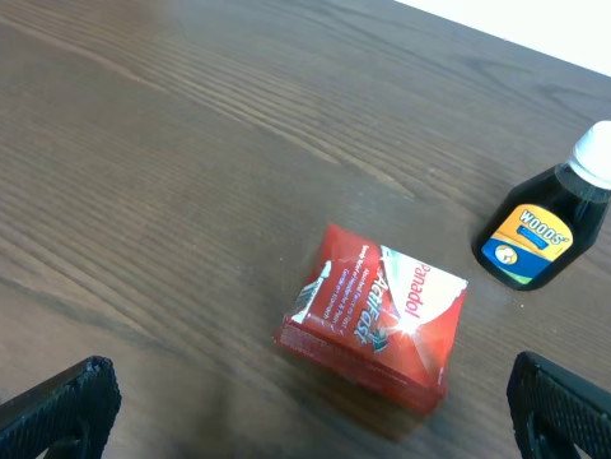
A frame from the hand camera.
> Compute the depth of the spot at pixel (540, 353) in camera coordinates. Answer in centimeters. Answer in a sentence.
Its depth is about 24.6 cm.
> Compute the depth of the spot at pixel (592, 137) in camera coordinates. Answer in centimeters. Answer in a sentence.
Its depth is about 20.0 cm.
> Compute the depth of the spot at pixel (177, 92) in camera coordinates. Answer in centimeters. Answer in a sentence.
Its depth is about 34.7 cm.
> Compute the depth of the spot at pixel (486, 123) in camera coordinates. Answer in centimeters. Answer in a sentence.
Its depth is about 39.2 cm.
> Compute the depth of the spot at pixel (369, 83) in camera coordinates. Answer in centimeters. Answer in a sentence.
Its depth is about 40.3 cm.
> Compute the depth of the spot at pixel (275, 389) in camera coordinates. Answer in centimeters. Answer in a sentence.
Its depth is about 20.8 cm.
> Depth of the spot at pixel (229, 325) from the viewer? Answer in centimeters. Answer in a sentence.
It's 22.6 cm away.
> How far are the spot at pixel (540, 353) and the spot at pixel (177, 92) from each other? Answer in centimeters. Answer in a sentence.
I'd say 32.8 cm.
